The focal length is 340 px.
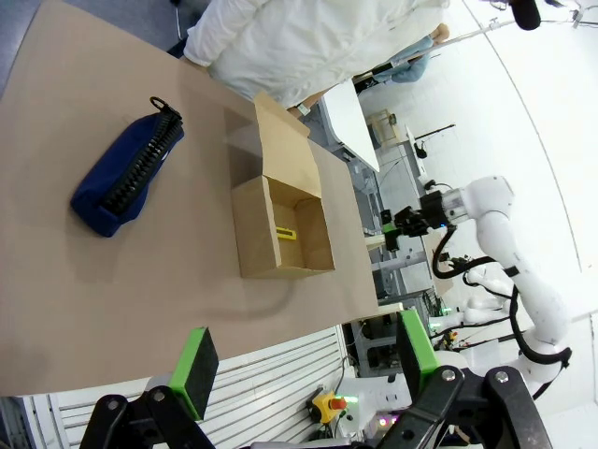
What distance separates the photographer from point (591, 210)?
3.035 m

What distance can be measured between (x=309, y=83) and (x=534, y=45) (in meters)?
4.783

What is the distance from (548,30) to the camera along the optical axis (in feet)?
10.845

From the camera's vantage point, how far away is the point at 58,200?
35.8cm

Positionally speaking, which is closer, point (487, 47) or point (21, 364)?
point (21, 364)

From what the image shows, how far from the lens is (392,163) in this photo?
14.305 feet

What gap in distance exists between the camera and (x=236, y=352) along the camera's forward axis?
567 mm

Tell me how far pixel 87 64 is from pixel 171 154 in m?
0.225

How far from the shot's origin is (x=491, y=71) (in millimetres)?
3846

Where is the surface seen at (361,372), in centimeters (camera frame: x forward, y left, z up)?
(275.9, -54.1, -125.6)

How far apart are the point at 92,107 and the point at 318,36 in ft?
1.568

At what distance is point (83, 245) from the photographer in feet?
1.243

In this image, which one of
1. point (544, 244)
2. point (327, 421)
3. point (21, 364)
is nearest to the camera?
point (21, 364)

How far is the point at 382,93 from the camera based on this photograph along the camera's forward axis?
15.621ft

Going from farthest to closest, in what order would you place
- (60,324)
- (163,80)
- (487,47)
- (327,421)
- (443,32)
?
(487,47) → (443,32) → (327,421) → (163,80) → (60,324)

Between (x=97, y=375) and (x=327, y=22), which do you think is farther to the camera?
(x=327, y=22)

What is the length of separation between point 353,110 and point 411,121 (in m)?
3.218

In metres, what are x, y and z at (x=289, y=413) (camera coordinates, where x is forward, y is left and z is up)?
(0.828, 0.028, -0.501)

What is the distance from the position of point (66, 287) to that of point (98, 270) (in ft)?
0.177

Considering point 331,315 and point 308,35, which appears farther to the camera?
point 331,315

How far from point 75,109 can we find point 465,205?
0.845 m

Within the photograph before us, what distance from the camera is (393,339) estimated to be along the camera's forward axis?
262.2 cm

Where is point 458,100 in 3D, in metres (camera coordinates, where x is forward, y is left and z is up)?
(4.107, -2.203, 1.786)
